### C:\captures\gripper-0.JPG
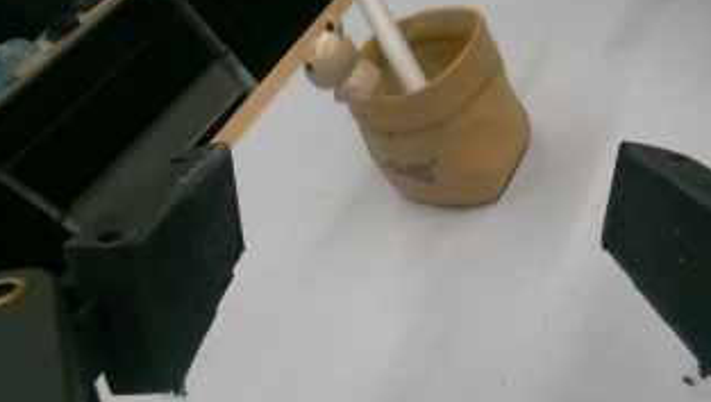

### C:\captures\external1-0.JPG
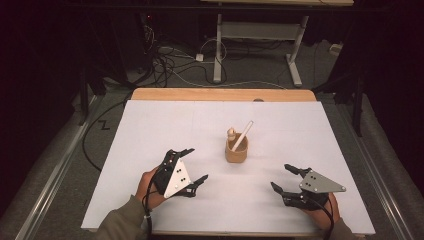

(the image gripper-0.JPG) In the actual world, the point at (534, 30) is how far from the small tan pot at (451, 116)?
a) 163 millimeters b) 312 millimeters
a
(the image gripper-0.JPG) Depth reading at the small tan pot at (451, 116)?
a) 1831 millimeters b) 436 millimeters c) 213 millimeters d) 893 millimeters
c
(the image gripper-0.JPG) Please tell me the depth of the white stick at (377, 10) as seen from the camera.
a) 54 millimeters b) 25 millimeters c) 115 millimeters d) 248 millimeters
d
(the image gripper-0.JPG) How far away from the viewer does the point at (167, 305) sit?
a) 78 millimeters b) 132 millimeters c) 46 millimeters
a
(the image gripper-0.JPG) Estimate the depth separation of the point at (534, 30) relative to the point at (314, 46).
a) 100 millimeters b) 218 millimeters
a
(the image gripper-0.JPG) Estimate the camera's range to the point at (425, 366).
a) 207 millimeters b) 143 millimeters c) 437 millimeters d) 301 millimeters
a
